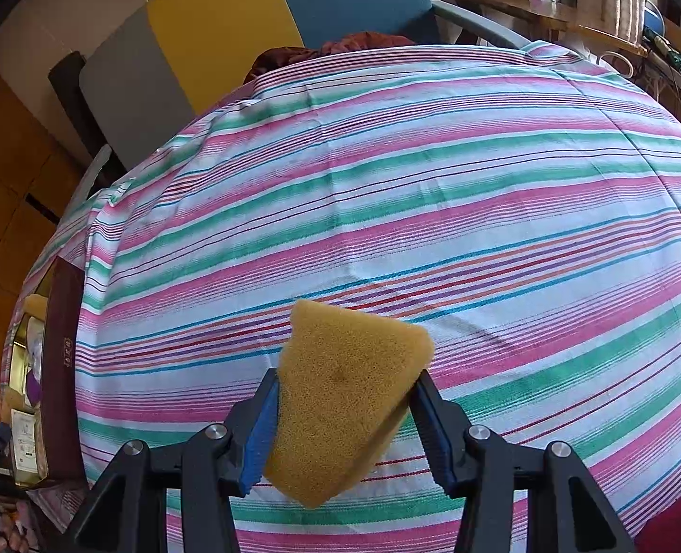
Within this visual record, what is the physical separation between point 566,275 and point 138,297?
1.113ft

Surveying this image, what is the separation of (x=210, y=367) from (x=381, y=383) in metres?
0.13

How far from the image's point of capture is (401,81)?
0.901 feet

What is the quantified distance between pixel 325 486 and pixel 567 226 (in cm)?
20.7

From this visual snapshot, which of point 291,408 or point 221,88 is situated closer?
point 291,408

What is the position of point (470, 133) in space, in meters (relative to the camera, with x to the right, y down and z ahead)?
(0.111, -0.126, 0.214)

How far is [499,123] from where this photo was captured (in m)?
0.21

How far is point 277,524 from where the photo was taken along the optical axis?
0.12 metres

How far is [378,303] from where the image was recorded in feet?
0.55

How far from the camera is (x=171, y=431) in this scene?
0.16 metres

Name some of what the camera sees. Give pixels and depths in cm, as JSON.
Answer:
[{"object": "striped cloth", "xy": [448, 193], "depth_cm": 19.1}, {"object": "tan sponge", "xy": [347, 398], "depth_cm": 9.7}]

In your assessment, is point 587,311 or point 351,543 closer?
point 351,543

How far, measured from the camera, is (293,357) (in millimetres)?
110

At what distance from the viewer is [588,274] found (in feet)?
0.44

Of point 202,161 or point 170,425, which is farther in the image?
point 202,161

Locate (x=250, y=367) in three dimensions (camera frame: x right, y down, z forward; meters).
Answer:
(-0.055, 0.055, 0.167)

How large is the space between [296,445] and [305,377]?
0.03 m

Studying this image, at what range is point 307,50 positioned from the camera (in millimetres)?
440
